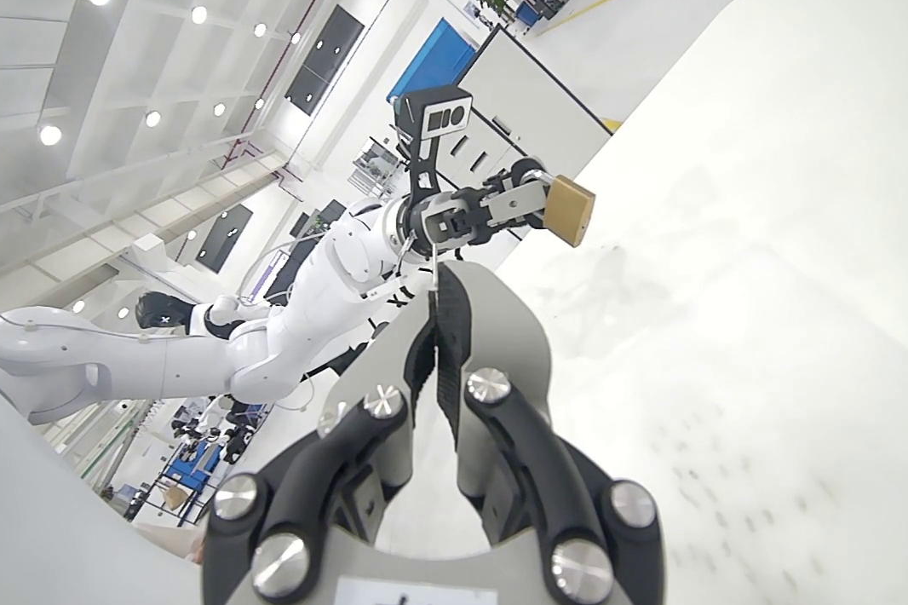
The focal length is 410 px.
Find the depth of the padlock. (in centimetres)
29.2
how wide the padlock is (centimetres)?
3.4
